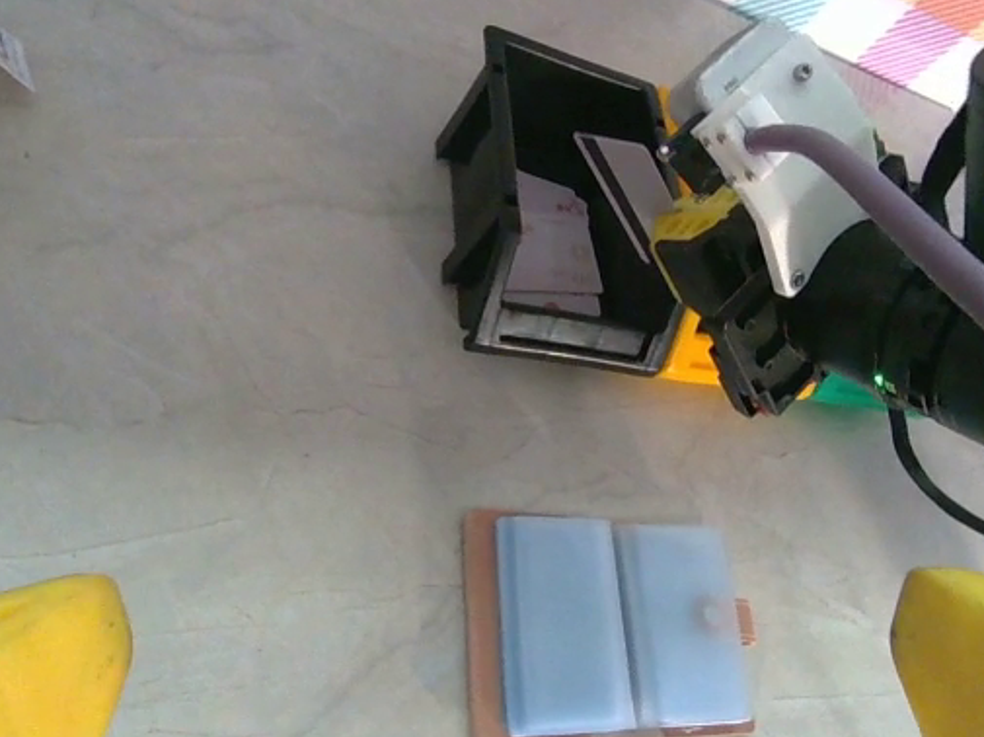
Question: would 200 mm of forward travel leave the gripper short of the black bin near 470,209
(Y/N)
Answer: Y

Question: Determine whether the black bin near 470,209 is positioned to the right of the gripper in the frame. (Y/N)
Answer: N

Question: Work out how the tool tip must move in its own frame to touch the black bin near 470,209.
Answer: 18 mm left; 56 mm down; 340 mm forward

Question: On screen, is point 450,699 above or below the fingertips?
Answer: below

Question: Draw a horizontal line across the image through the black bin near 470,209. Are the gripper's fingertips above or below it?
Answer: below

